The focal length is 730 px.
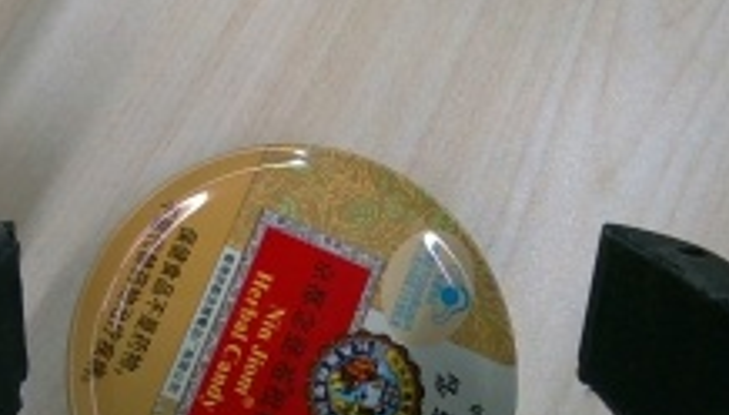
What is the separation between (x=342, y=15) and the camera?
15.5 centimetres

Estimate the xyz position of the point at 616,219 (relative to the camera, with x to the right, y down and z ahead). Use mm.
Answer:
(51, 2, 159)

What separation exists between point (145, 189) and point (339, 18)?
0.055 metres

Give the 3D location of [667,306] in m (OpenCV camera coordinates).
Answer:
(0.034, 0.011, 0.089)

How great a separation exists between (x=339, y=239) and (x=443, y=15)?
0.215ft

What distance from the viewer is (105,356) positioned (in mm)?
105

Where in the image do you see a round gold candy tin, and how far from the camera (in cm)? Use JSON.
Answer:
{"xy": [292, 373], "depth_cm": 11.2}

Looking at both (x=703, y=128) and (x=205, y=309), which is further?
(x=703, y=128)

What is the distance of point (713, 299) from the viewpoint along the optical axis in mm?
83

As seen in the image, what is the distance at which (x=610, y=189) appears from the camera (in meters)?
0.160

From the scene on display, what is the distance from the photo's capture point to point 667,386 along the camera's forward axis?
0.089 meters

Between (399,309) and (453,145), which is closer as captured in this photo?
(399,309)

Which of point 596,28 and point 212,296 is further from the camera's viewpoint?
point 596,28

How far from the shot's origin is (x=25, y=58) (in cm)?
13.6

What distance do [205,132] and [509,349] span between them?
69 mm

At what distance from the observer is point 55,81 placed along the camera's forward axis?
0.136 metres

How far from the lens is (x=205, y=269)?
0.112m

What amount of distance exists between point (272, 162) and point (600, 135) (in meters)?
0.078
